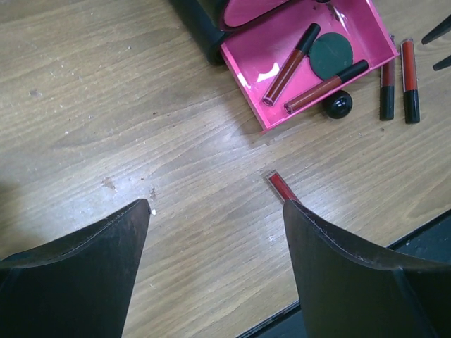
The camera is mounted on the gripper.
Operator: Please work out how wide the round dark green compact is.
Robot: about 5.1cm
